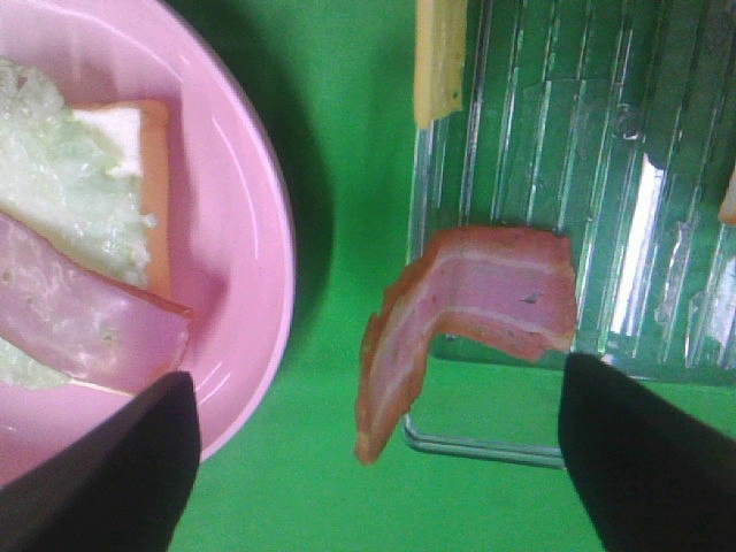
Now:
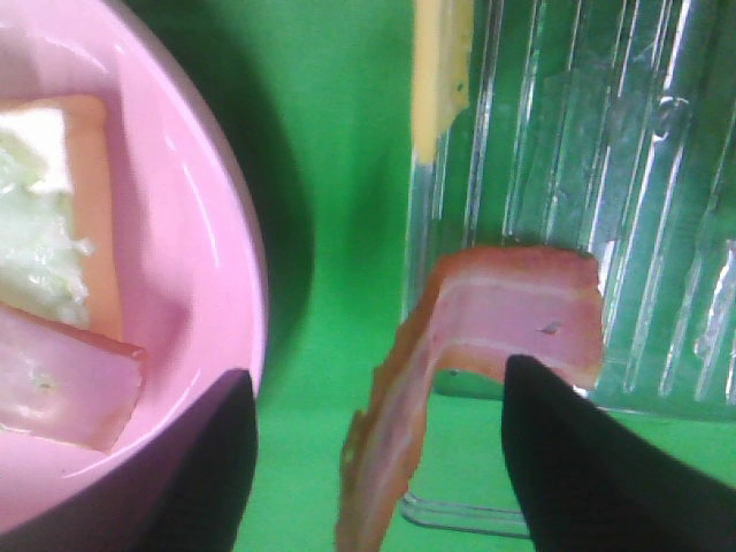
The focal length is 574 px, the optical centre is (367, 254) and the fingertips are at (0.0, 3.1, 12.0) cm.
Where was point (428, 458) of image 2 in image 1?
[428, 404]
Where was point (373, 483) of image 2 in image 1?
[382, 385]
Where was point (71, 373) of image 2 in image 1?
[131, 327]
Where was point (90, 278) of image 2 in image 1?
[152, 246]
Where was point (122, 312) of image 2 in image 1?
[171, 281]
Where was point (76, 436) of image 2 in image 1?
[130, 386]
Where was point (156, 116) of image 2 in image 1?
[210, 118]
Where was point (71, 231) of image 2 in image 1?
[140, 207]
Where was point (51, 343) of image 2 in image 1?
[116, 300]
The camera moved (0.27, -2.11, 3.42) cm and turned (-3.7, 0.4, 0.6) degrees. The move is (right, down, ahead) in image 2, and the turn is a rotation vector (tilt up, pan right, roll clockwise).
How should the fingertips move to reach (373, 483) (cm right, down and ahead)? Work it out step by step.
In image 1: (382, 385)
Lens distortion: small
Without the rotation = (382, 385) rotated by (3.7, -0.4, -0.6) degrees = (379, 346)
Parallax in y = 346 - 483 = -137 px
Pixels from centre = 346 - 254 = 92 px
Depth = (focal length · move down - pixels from centre · move ahead) / parallax = (574 · (-2.11) - 92 · 3.42) / (-137) = (-1211.14 - 314.64) / (-137) = -1525.78 / (-137) = 11.1 cm
Right of the camera = (x - centre x) · depth / focal length = (373 - 367) · 11.1 / 574 = 0.1 cm
Down from the camera = (y - centre y) · depth / focal length = (483 - 254) · 11.1 / 574 = 4.4 cm
Offset = (right, down, depth) - fingertips = (0.1, 4.4, 11.1) - (0.0, 3.1, 12.0) = (0.1, 1.3, -0.9) cm
Is that point where the fingertips would close? yes
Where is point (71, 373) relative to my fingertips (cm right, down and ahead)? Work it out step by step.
In image 1: (131, 327)
Lens distortion: small
Without the rotation = (131, 327) rotated by (3.7, -0.4, -0.6) degrees = (128, 292)
Parallax in y = 292 - 373 = -81 px
Pixels from centre = 292 - 254 = 38 px
Depth = (focal length · move down - pixels from centre · move ahead) / parallax = (574 · (-2.11) - 38 · 3.42) / (-81) = (-1211.14 - 129.96) / (-81) = -1341.1 / (-81) = 16.6 cm
Right of the camera = (x - centre x) · depth / focal length = (71 - 367) · 16.6 / 574 = -8.6 cm
Down from the camera = (y - centre y) · depth / focal length = (373 - 254) · 16.6 / 574 = 3.4 cm
Offset = (right, down, depth) - fingertips = (-8.6, 3.4, 16.6) - (0.0, 3.1, 12.0) = (-8.6, 0.3, 4.6) cm
Is that point where the fingertips would close? no
